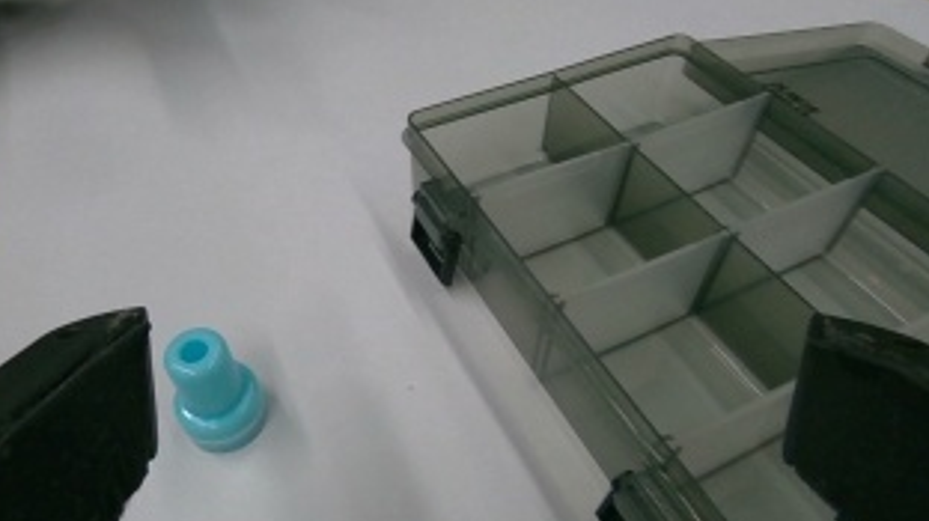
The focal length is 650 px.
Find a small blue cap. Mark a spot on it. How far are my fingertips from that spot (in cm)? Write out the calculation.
Where the fingertips would meet: at (455, 317), depth ≈ 11.2 cm
Small blue cap: at (218, 403), depth ≈ 18.7 cm
Ahead = object depth − fingertip depth = 18.7 − 11.2 = 7.5 cm
Right of the fingertips ≈ -6.2 cm
Down from the fingertips ≈ 2.9 cm
Straight-line distance = √(ahead² + right² + down²) = √(7.5² + (-6.2)² + 2.9²) = 10.2 cm
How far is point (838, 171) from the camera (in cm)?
22.7
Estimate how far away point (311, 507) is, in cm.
18.8
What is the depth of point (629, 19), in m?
0.361
